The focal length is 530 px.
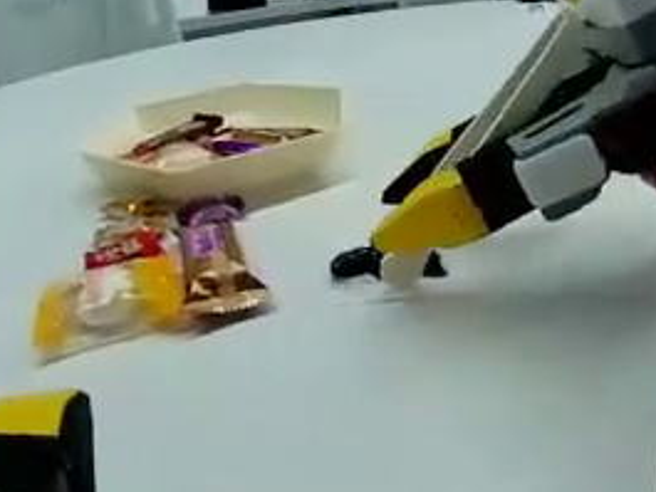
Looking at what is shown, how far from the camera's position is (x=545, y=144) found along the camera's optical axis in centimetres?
17.4

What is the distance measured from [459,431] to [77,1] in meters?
1.19

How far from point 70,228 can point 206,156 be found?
0.11m

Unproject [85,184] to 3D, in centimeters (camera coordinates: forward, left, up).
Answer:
(38.8, 19.6, 4.4)

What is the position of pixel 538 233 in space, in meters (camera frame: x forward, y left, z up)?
(0.267, -0.113, 0.005)

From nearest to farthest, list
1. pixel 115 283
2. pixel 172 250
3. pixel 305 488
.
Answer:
pixel 305 488 < pixel 115 283 < pixel 172 250

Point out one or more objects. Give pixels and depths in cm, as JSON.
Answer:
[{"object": "white table", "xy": [392, 441], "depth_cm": 16.7}]

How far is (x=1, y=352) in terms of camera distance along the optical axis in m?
0.21

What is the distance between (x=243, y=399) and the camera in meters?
0.19

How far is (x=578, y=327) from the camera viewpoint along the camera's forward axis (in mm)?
199

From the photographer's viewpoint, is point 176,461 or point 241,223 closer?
point 176,461

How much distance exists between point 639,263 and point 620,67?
4.19 inches

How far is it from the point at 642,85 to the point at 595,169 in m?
0.04

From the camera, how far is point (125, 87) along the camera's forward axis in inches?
27.96

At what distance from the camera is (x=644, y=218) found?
26.3 cm

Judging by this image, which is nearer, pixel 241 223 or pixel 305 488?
pixel 305 488

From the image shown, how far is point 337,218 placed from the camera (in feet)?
1.00

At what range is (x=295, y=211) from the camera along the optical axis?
0.32 m
